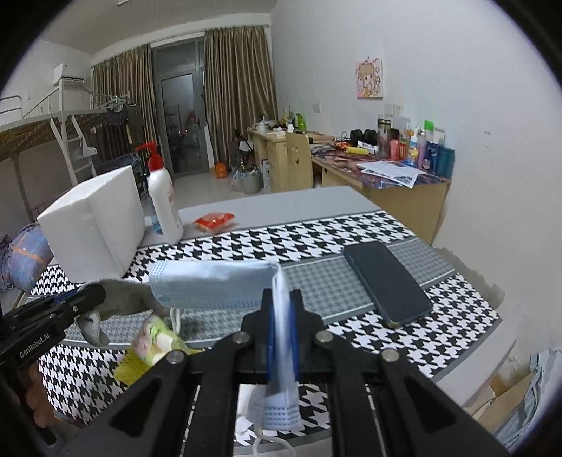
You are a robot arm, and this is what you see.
What is the distance between the camera and the sock at pixel <119, 294>?
around 0.159 m
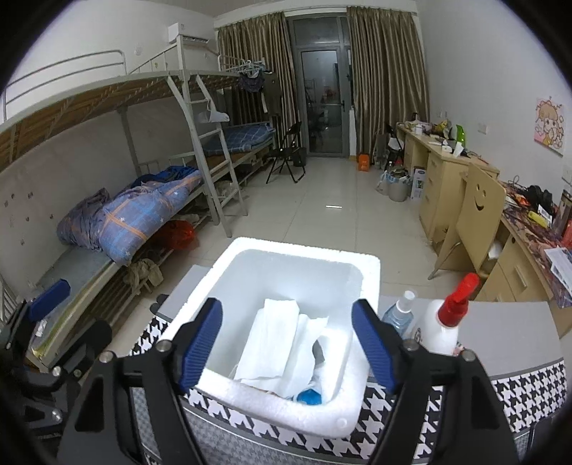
What is the distance between the camera and the red nozzle at pixel <443, 322>?
around 0.155 m
